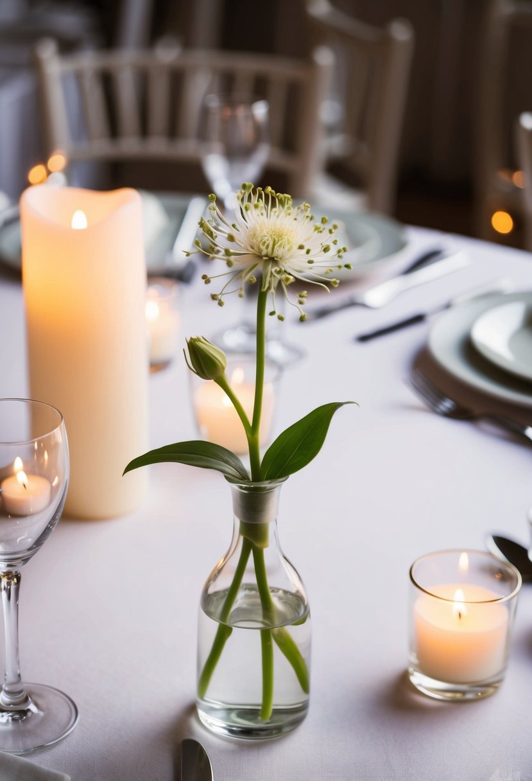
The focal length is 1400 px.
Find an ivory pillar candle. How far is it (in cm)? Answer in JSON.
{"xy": [90, 335], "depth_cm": 74.6}
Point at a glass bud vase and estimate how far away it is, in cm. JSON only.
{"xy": [253, 628], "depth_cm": 64.4}
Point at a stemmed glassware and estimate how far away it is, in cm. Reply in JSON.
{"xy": [224, 178], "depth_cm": 117.4}
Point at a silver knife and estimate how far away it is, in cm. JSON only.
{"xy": [441, 307], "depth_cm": 103.7}
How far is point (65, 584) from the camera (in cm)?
72.7
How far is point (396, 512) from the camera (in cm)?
78.8
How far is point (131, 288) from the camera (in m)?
0.749
